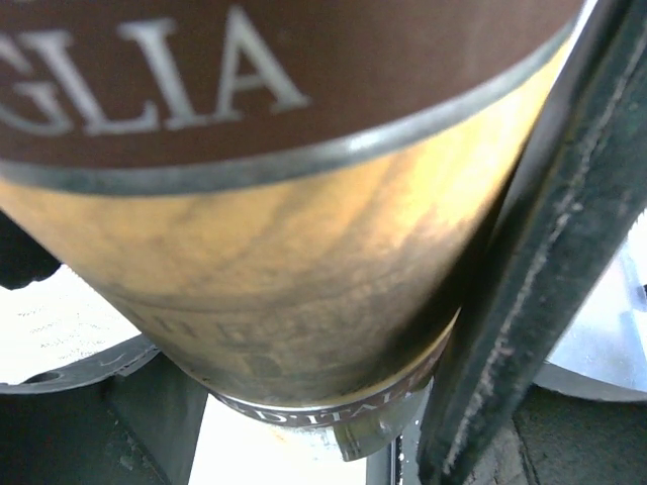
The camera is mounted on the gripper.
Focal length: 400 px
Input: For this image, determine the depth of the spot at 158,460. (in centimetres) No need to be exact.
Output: 7 cm
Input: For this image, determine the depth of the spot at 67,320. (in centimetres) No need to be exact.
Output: 38 cm
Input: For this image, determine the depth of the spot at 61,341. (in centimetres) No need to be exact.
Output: 37 cm
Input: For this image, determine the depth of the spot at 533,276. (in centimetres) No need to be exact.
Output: 5 cm
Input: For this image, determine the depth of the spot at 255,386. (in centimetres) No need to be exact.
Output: 8 cm
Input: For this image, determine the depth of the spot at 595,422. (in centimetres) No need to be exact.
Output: 4 cm
